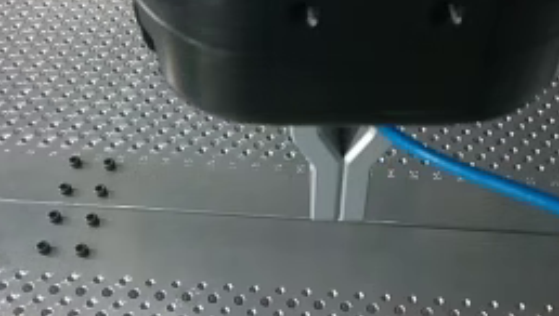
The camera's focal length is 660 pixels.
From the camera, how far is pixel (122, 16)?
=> 72.2 cm.
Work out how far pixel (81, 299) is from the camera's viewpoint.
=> 49.1 cm.
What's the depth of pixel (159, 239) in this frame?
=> 52.8 cm.
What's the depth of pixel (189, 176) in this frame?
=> 57.1 cm.
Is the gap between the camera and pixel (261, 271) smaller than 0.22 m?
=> No.
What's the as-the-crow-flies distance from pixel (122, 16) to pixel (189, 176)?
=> 24.5 cm.
